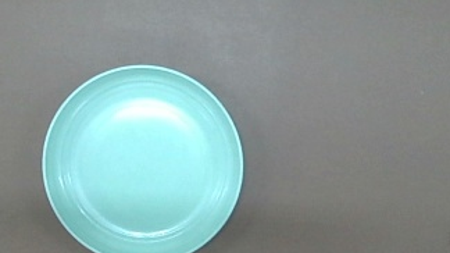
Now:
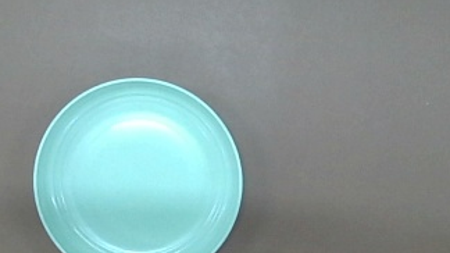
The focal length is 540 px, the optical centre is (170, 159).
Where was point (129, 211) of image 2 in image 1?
[134, 194]
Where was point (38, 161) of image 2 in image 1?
[46, 146]
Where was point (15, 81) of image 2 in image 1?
[25, 67]
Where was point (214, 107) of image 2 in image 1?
[216, 94]
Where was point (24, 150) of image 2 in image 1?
[33, 135]
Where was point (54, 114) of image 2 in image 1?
[63, 100]
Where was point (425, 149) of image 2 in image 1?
[420, 136]
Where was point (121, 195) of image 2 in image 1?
[126, 178]
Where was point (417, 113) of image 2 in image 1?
[412, 101]
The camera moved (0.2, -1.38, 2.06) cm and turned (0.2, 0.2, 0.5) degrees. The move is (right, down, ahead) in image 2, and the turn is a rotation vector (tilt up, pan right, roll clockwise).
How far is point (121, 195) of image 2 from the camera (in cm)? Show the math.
In image 1: (126, 178)
Lens distortion: small
Without the rotation = (126, 178) rotated by (-0.2, -0.2, -0.5) degrees = (124, 180)
Shift in y = 180 - 195 = -15 px
Pixels from centre = 180 - 159 = 21 px
Depth = (focal length × move down - pixels from centre × move ahead) / shift = (540 × (-1.38) - 21 × 2.06) / (-15) = (-745.2 - 43.26) / (-15) = -788.46 / (-15) = 52.6 cm
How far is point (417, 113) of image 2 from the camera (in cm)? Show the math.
In image 1: (412, 101)
Lens distortion: small
Without the rotation = (412, 101) rotated by (-0.2, -0.2, -0.5) degrees = (409, 101)
Shift in y = 101 - 113 = -12 px
Pixels from centre = 101 - 159 = -58 px
Depth = (focal length × move down - pixels from centre × move ahead) / shift = (540 × (-1.38) - (-58) × 2.06) / (-12) = (-745.2 - (-119.48)) / (-12) = -625.72 / (-12) = 52.1 cm
